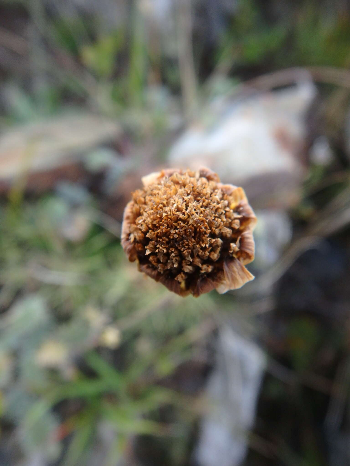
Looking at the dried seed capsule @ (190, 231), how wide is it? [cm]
about 1.9 centimeters
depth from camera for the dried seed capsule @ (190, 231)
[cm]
about 5.2 centimeters
